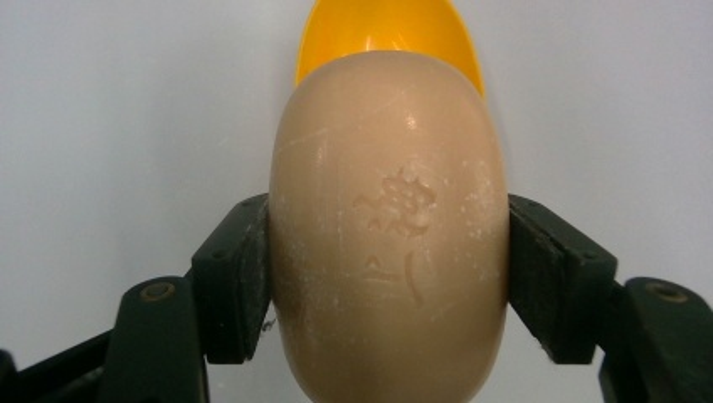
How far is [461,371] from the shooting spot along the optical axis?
0.256 ft

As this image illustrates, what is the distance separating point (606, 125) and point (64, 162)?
0.963ft

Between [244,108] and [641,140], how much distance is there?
0.224 meters

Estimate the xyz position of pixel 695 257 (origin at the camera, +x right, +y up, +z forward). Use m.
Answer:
(0.189, -0.032, 0.202)

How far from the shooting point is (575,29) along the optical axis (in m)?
0.213

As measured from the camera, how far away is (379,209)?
2.79 inches

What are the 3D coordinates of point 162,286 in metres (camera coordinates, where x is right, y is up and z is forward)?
(-0.036, -0.016, 0.067)

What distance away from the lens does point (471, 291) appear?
7.6 cm

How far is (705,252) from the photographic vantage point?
203 mm

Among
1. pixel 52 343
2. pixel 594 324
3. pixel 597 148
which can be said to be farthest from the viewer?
pixel 597 148

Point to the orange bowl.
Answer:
[387, 39]

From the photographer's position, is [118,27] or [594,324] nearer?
[594,324]

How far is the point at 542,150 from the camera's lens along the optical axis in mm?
203

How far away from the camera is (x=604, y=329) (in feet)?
0.222

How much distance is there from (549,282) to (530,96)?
0.544ft

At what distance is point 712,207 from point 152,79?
1.043ft

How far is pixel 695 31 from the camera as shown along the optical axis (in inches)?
8.63

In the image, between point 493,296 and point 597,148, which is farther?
point 597,148
